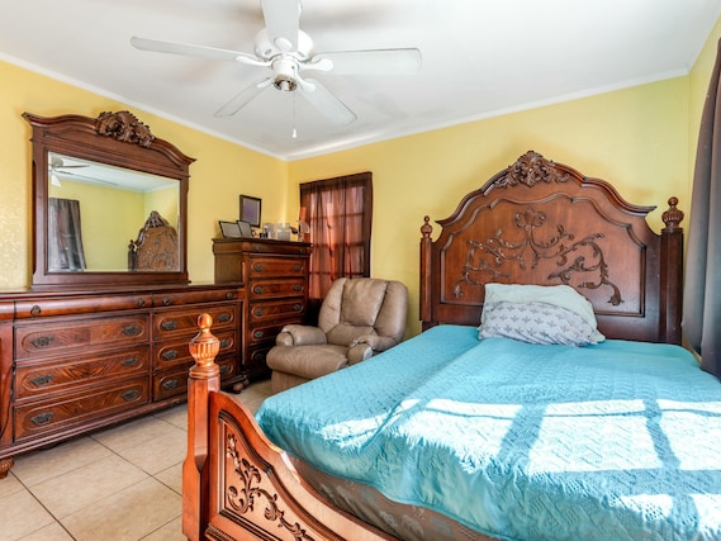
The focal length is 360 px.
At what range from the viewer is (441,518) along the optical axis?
930mm

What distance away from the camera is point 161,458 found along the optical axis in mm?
2187

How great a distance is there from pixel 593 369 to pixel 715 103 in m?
1.43

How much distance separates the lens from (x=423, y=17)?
77.2 inches

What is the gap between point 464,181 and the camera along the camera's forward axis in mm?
3298

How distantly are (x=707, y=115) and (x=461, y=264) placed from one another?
1.62 m

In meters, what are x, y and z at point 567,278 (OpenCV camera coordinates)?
(1.47, 0.05, 2.64)

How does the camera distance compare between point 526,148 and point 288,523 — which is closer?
point 288,523

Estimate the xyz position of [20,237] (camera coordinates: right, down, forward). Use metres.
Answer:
(-2.34, -0.23, 2.37)

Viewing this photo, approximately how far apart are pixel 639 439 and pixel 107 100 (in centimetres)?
379

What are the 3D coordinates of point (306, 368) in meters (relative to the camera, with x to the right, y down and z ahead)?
(-0.43, 0.77, 2.82)

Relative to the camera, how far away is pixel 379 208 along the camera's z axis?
12.3ft

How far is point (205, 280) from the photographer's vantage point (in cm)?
354

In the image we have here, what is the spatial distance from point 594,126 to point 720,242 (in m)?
1.43

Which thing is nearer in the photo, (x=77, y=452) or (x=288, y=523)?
(x=288, y=523)

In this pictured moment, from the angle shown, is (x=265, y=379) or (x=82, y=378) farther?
(x=265, y=379)

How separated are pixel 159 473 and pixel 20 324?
1155 mm

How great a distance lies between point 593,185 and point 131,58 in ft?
10.7

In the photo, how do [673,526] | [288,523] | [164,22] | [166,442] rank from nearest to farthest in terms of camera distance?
[673,526] → [288,523] → [164,22] → [166,442]

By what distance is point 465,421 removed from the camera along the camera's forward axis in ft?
3.71

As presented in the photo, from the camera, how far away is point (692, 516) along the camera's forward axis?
2.44ft

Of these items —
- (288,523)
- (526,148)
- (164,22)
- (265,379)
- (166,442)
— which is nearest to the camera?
(288,523)

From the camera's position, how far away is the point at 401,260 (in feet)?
11.9
